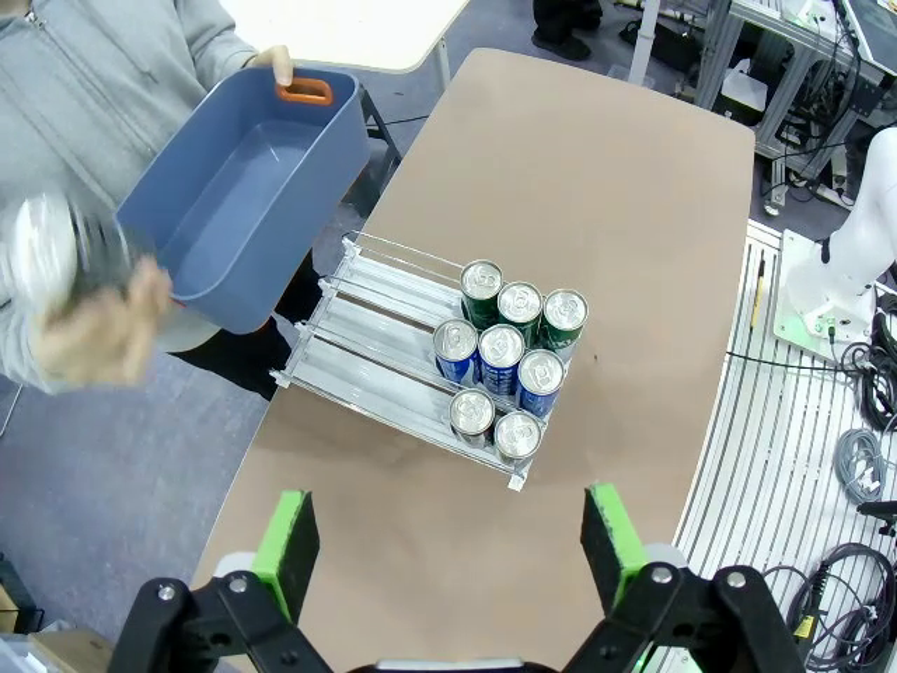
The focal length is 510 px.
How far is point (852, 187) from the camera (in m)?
1.71
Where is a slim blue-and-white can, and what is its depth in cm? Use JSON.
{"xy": [456, 335], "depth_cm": 56.6}
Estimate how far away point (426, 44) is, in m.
0.95
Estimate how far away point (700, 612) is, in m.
0.08
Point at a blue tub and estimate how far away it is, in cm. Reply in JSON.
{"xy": [231, 204], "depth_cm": 56.5}
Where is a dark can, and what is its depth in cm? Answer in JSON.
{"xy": [540, 372], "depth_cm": 54.1}
